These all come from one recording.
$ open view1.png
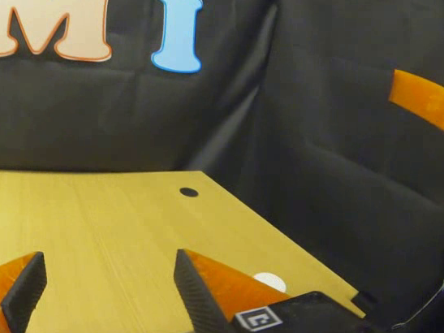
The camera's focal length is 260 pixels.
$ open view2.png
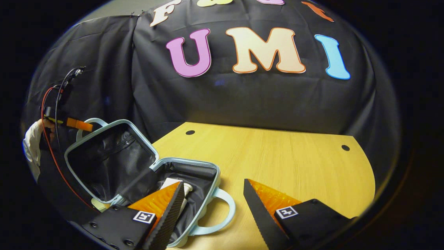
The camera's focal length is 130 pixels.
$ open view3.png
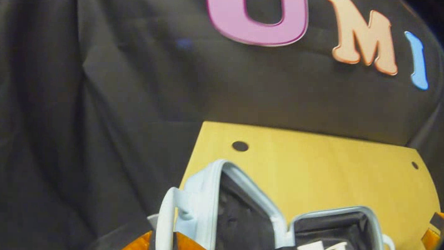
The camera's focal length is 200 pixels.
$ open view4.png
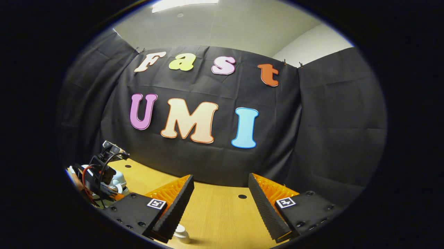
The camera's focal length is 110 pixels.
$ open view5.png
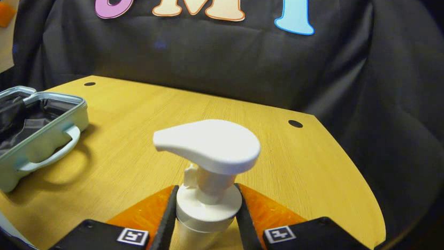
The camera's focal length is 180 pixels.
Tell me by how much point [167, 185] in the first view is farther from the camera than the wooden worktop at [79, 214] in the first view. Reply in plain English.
Along the optical axis, point [167, 185] in the first view lies beyond the wooden worktop at [79, 214] in the first view by 0.242 m.

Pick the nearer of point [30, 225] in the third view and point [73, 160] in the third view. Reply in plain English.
For point [30, 225] in the third view versus point [73, 160] in the third view, closer to the camera is point [30, 225] in the third view.

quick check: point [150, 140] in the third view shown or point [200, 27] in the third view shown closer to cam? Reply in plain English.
Depth-wise, of point [150, 140] in the third view shown and point [200, 27] in the third view shown, the nearer is point [200, 27] in the third view shown.

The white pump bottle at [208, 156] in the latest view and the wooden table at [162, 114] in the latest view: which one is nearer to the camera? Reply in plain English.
Of the white pump bottle at [208, 156] in the latest view and the wooden table at [162, 114] in the latest view, the one in front from the camera's view is the white pump bottle.

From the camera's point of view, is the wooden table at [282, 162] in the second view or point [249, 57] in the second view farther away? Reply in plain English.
Of point [249, 57] in the second view and the wooden table at [282, 162] in the second view, the one farther from the camera is point [249, 57] in the second view.

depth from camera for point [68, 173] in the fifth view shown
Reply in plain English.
In camera coordinates, point [68, 173] in the fifth view shown has a depth of 0.205 m.

